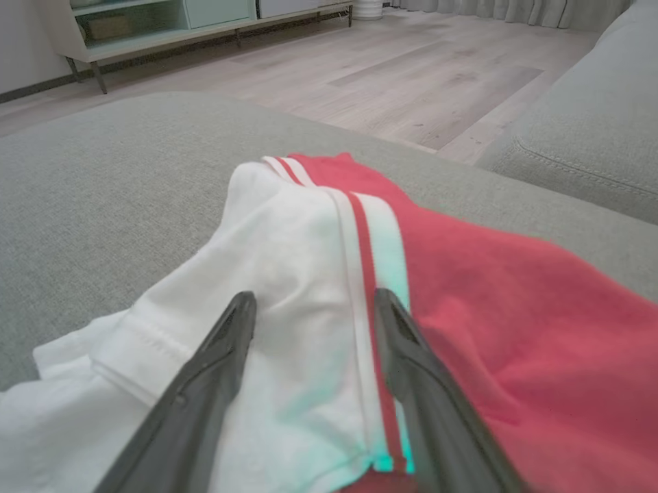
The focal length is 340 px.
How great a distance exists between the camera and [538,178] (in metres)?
0.39

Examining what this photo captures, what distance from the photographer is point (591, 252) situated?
19.6 centimetres

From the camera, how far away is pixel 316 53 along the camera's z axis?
2.06m

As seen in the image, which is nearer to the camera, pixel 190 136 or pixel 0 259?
pixel 0 259

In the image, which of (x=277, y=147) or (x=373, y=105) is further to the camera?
(x=373, y=105)

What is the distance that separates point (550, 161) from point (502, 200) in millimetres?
198

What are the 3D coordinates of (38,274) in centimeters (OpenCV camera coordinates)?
(-15.8, 1.5, 17.1)

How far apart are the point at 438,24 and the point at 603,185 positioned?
2944 millimetres

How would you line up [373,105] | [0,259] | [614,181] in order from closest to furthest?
[0,259]
[614,181]
[373,105]

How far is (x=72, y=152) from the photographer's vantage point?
291 mm

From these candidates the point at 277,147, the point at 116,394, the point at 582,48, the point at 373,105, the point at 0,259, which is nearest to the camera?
the point at 116,394

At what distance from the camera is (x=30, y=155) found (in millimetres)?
292

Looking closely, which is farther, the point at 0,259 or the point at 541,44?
the point at 541,44

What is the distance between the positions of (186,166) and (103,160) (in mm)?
79

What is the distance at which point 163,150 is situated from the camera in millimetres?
286

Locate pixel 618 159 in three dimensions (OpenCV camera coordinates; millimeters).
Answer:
(295, -89, 360)

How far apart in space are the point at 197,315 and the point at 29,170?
0.893 feet

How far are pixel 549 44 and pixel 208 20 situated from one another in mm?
2065

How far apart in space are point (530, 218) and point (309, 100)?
4.573 ft

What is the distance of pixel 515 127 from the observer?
0.45 meters

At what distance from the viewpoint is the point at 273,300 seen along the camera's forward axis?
0.352 feet

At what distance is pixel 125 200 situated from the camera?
22.4 cm

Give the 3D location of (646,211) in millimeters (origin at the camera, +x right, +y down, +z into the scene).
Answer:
(307, -34, 338)
